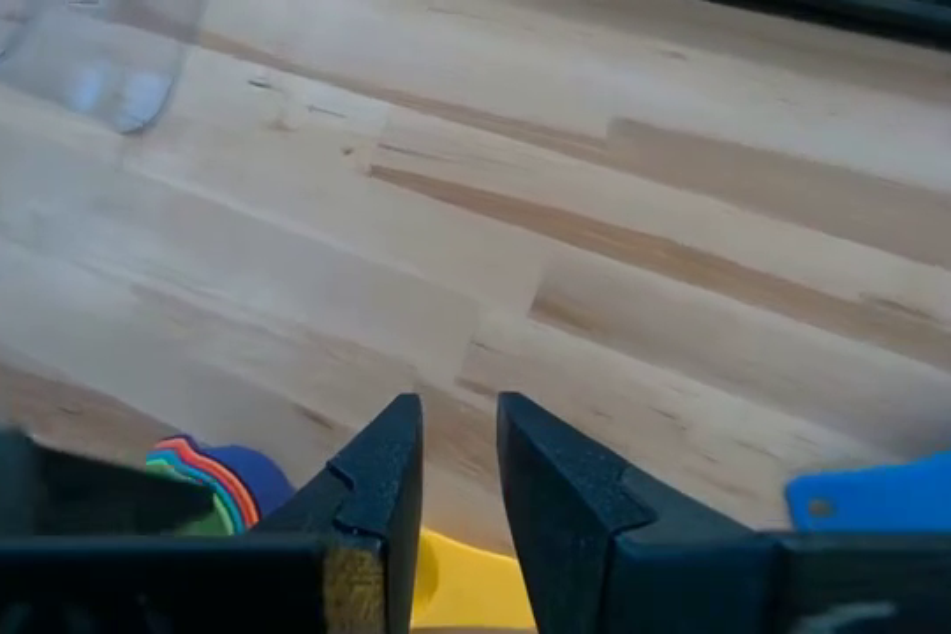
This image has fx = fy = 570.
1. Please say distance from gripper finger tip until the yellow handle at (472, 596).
Around 20.5 cm.
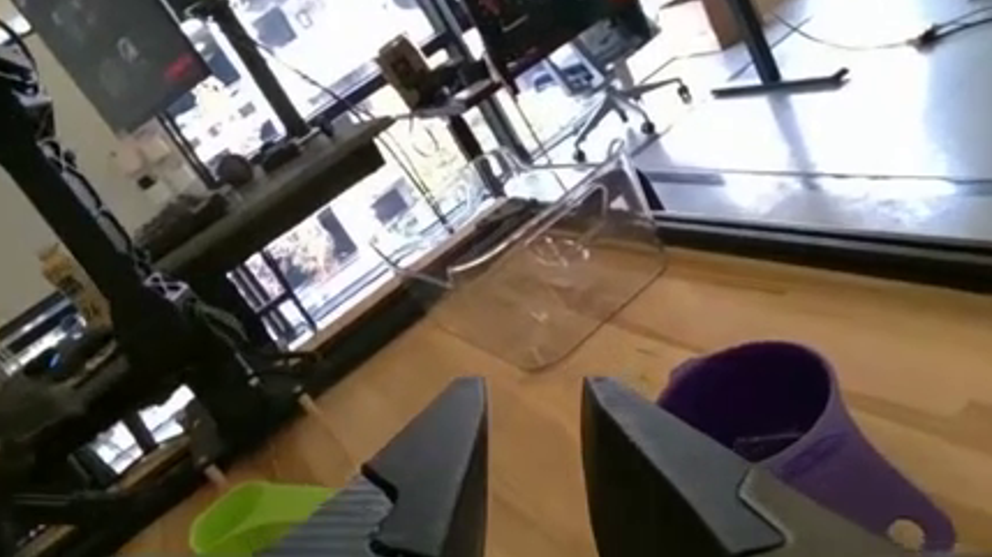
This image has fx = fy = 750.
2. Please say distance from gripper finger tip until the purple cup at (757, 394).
Around 28.6 cm.
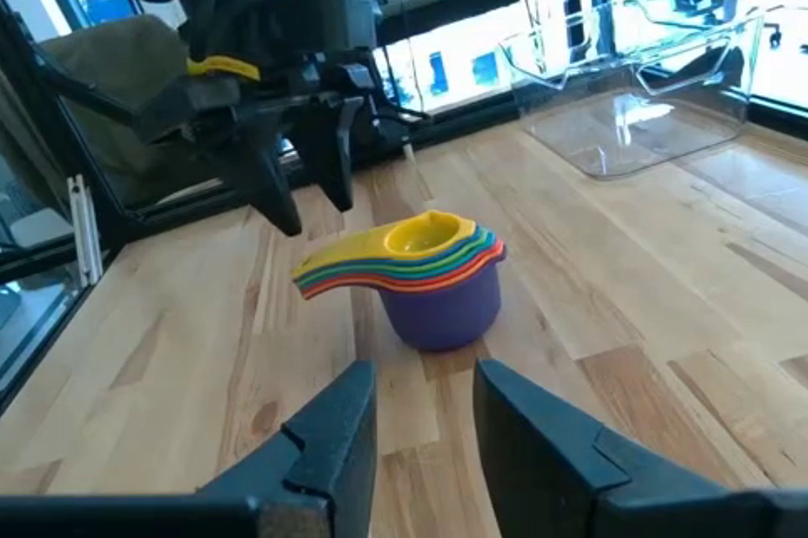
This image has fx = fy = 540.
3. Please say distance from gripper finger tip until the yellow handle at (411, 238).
Around 26.6 cm.
